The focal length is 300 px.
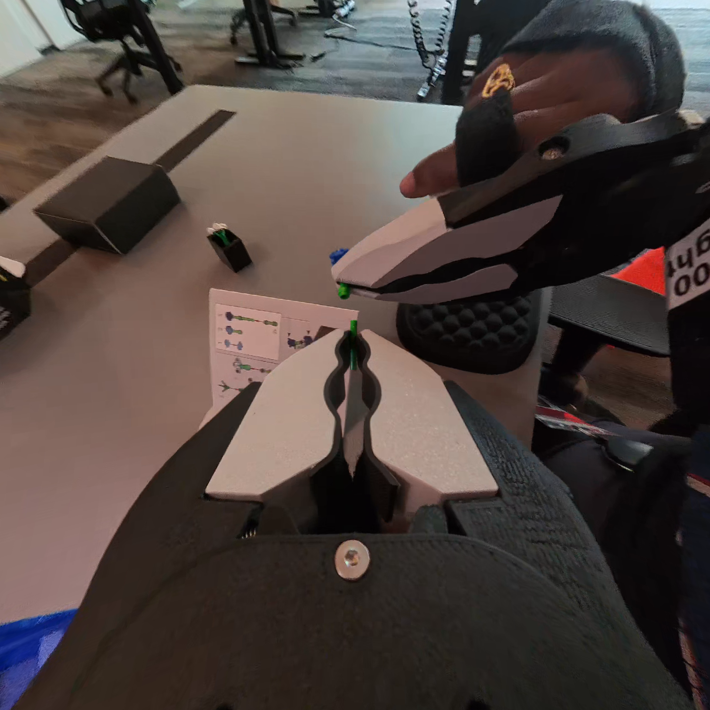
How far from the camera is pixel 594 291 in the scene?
0.369 m

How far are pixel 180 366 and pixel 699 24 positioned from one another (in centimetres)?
420.2

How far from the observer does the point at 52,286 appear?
0.357 meters

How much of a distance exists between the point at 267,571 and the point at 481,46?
2277 millimetres

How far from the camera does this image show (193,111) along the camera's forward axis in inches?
22.75

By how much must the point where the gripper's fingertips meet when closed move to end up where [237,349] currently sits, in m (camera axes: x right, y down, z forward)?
(-0.093, 0.005, 0.095)

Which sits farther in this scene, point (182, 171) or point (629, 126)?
point (182, 171)

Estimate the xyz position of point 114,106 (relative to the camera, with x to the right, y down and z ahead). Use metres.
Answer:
(-1.913, -1.978, 2.372)

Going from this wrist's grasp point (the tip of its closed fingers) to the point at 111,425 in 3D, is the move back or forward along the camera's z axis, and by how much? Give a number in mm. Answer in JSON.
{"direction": "forward", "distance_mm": 118}

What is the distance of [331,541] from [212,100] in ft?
2.692

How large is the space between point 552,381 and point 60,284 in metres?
0.674

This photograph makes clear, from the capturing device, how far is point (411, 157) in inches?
17.21

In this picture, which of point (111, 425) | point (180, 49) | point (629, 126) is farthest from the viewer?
point (180, 49)

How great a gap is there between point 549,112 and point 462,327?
16.5cm

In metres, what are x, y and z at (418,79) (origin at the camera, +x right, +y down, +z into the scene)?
(0.459, -1.993, 2.157)

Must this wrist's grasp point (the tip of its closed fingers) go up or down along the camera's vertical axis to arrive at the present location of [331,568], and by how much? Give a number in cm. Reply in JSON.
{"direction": "down", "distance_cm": 4.4}

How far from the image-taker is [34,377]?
294mm

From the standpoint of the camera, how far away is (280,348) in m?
0.230

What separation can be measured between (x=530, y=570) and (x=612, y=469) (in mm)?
246

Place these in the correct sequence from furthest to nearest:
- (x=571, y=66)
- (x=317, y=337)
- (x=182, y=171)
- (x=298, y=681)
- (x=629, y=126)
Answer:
(x=182, y=171) → (x=317, y=337) → (x=571, y=66) → (x=629, y=126) → (x=298, y=681)

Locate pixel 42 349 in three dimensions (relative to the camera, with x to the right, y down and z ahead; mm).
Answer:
(-326, -6, 310)

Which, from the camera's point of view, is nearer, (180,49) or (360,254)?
(360,254)

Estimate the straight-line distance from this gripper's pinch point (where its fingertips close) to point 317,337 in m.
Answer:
0.082

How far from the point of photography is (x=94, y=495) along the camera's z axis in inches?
9.18

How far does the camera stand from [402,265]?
0.124 m

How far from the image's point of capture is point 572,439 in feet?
0.933

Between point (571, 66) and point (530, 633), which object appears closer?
point (530, 633)
